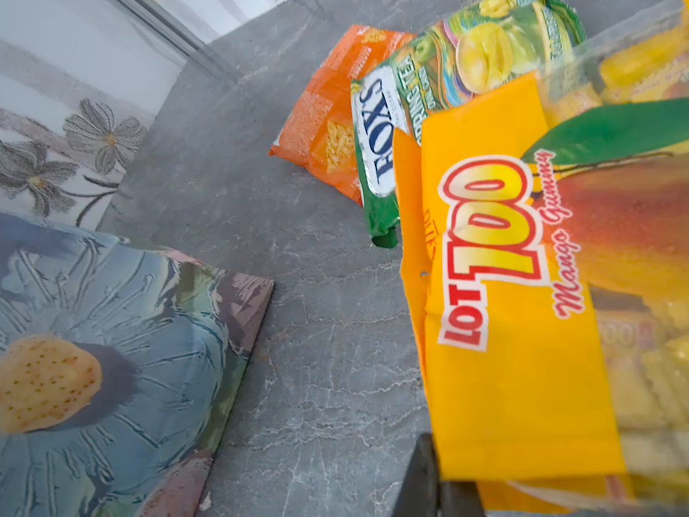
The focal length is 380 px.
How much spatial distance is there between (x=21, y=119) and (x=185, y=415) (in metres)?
0.603

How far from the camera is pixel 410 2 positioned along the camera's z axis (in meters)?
0.334

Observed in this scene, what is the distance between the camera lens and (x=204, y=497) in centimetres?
27.6

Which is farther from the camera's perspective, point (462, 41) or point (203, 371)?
point (203, 371)

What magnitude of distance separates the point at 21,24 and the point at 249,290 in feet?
2.017

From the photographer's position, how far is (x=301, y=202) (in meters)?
0.328

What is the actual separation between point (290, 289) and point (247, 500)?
120mm

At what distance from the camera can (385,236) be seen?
21.1 cm

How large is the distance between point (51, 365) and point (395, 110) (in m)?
0.201

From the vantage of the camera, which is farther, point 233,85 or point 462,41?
point 233,85

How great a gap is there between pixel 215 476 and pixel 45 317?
0.445 feet

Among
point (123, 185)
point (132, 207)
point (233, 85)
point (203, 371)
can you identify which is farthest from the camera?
point (123, 185)

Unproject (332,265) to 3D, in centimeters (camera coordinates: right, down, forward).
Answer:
(-0.5, 0.4, 27.2)

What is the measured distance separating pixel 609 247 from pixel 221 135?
480mm

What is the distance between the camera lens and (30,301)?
20.5 centimetres

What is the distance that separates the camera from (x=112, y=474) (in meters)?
0.219

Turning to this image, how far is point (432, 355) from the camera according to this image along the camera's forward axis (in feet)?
0.284

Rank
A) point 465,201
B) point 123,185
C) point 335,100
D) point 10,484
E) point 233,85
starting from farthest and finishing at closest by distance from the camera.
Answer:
point 123,185 → point 233,85 → point 335,100 → point 10,484 → point 465,201

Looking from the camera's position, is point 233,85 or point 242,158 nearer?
point 242,158

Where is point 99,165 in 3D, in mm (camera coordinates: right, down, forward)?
(-372, -141, 717)

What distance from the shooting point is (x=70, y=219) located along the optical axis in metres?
0.699

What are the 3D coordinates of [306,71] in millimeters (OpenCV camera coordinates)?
(-36, -184, 416)

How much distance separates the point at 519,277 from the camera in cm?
8.7
